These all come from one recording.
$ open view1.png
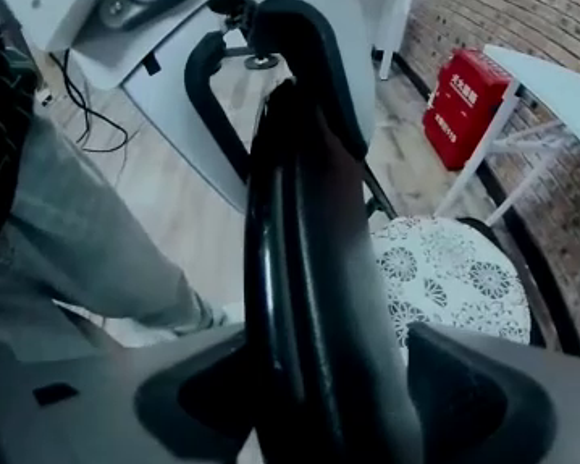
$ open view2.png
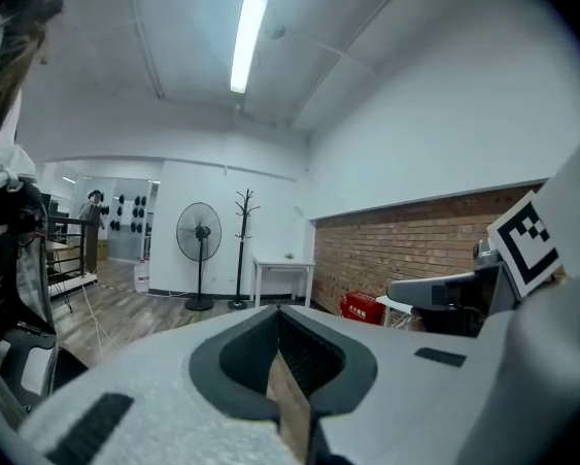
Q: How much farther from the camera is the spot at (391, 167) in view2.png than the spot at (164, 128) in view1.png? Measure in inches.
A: 46.6 inches
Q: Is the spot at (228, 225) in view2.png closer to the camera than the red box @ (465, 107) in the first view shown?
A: no
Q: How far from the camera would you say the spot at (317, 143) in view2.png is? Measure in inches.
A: approximately 100.5 inches
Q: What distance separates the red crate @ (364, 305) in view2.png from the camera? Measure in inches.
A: approximately 53.6 inches
